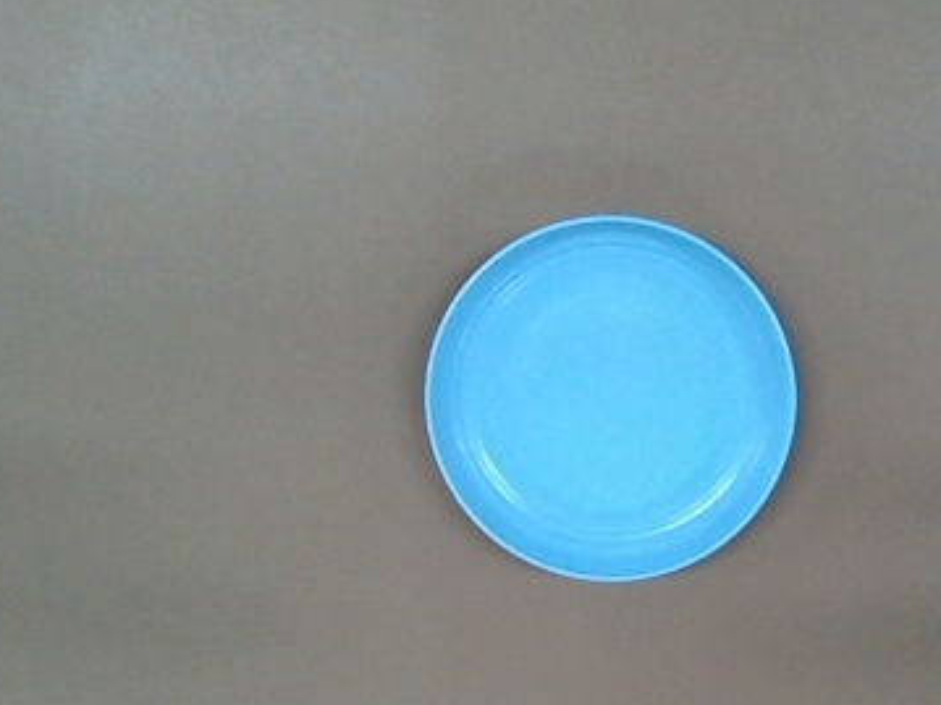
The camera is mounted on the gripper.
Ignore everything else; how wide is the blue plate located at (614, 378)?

Somewhere near 20.2 cm.

